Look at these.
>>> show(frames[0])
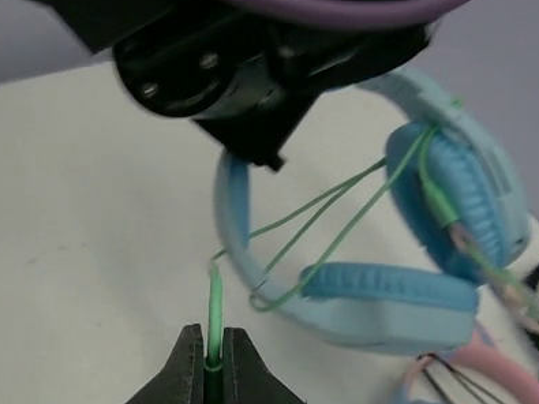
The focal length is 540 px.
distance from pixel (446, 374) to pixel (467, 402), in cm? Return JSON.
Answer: {"answer_cm": 3.0}
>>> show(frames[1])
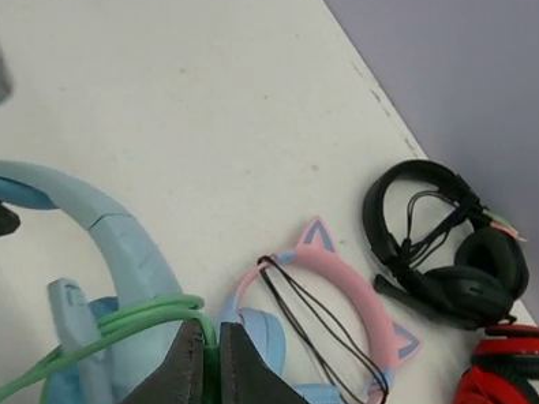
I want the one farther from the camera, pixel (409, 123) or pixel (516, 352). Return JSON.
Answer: {"answer": "pixel (409, 123)"}
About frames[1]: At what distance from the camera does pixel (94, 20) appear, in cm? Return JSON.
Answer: {"answer_cm": 56.3}
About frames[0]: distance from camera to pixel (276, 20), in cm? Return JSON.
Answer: {"answer_cm": 20.0}
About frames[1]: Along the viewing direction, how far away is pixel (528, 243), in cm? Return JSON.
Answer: {"answer_cm": 63.3}
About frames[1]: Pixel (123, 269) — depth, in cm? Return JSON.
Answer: {"answer_cm": 19.2}
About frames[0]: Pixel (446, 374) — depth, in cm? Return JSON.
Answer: {"answer_cm": 53.3}
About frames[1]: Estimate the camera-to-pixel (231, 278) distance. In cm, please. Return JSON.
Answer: {"answer_cm": 51.6}
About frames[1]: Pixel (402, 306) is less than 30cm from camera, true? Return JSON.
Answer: {"answer": false}
